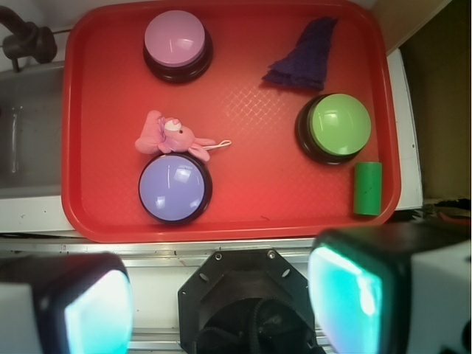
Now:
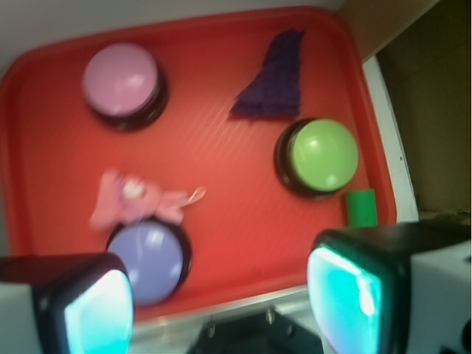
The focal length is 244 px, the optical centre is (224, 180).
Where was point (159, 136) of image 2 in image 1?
[199, 91]
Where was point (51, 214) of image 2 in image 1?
[99, 143]
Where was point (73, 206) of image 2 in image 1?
[118, 138]
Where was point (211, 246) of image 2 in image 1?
[228, 191]
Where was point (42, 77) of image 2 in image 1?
[108, 30]
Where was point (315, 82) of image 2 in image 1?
[341, 65]
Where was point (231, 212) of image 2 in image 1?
[250, 165]
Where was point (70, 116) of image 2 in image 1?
[127, 65]
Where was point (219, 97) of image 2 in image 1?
[255, 66]
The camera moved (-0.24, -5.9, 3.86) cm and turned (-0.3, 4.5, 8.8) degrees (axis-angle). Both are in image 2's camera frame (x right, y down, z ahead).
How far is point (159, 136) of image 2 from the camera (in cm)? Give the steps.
In image 1: (199, 91)
Lens distortion: small
With the camera's turn undone = (199, 91) rotated by (0.3, -4.5, -8.8) degrees = (166, 95)
Shift in y = 95 - 136 = -41 px
Pixels from centre = 95 - 180 = -85 px
Depth = (focal length * move down - pixels from centre * move ahead) / shift = (244 * (-5.9) - (-85) * 3.86) / (-41) = (-1439.6 - (-328.1)) / (-41) = -1111.5 / (-41) = 27.1 cm
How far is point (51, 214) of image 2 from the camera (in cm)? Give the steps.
In image 1: (99, 143)
Lens distortion: too large to triangulate
Estimated depth ≈ 25.0 cm
